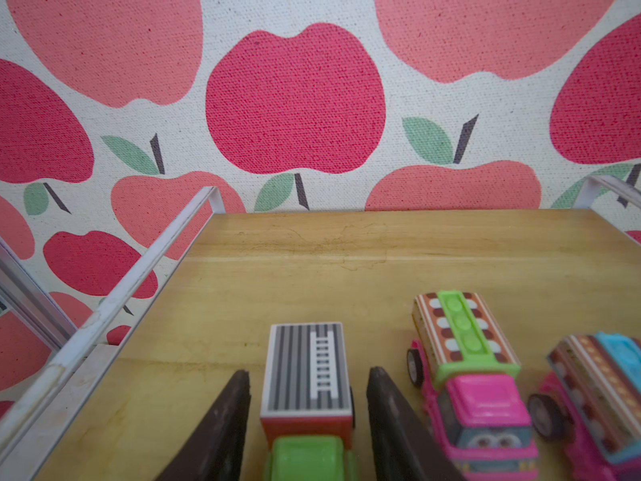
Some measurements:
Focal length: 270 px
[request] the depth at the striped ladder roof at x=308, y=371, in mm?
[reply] About 85 mm
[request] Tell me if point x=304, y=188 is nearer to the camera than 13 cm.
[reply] No
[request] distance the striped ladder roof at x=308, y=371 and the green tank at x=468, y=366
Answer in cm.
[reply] About 5 cm
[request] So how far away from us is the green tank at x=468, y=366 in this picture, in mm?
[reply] About 88 mm
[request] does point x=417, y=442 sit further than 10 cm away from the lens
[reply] No
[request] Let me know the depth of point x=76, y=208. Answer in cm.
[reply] About 36 cm
